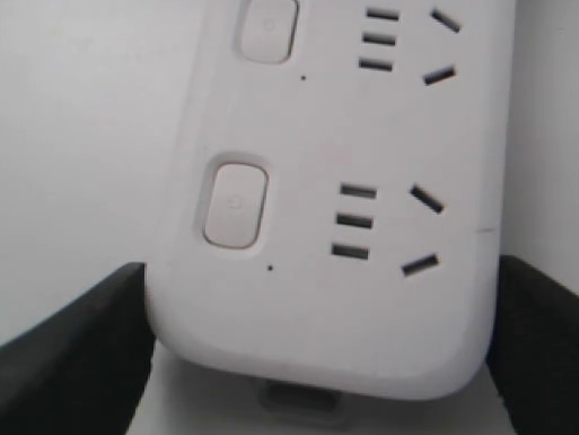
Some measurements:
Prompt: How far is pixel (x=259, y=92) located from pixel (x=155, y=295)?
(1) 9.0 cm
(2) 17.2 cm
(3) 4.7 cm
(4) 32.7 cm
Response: (3)

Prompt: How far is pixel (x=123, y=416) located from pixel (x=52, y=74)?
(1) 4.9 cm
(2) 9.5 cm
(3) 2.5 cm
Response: (2)

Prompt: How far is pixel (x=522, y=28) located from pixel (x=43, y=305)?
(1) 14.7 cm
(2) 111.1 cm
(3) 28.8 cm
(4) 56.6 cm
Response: (1)

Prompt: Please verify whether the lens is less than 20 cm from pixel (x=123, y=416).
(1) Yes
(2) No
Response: (1)

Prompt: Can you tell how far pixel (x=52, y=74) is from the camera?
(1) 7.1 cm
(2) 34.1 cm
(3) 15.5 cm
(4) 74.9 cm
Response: (3)

